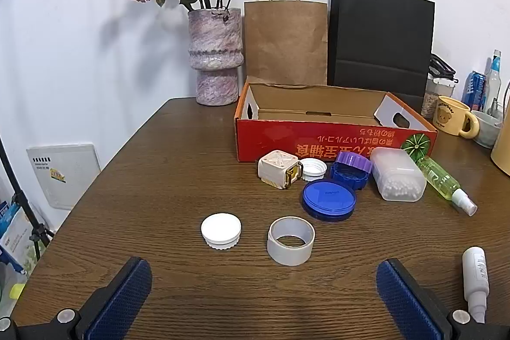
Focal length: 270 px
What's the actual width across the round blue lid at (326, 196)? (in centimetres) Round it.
6 cm
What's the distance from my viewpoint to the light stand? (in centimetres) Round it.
59 cm
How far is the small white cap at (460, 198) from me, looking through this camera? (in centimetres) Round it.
30 cm
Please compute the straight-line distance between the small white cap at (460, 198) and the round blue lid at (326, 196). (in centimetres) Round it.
20 cm
